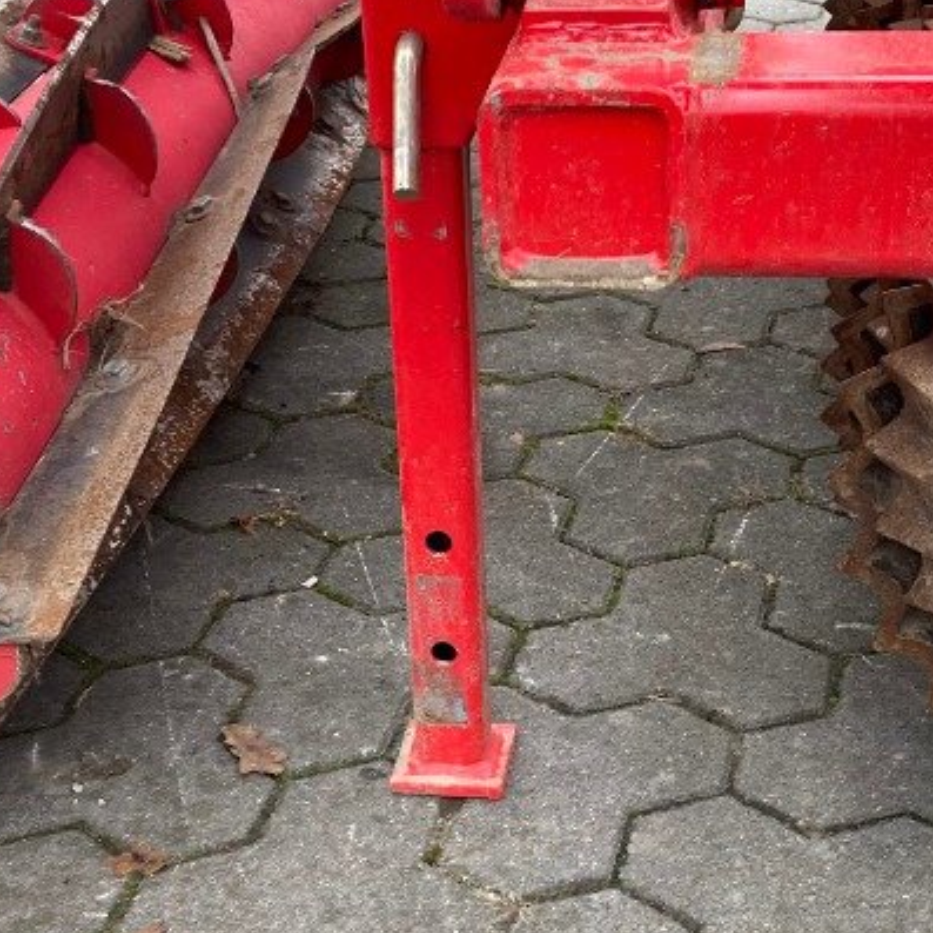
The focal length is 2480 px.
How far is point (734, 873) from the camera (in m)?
1.447
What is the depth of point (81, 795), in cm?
153.2
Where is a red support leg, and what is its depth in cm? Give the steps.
Location: (440, 492)
Edge pixels: (426, 151), (457, 797)
Size in the image = sqrt((457 - 426)^2 + (797 - 151)^2) = 647 px
Actual size: about 36.8 cm
Depth = focal length * actual size / size in the image = 2480 * 36.8 / 647 = 141.1 cm
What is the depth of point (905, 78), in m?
0.999
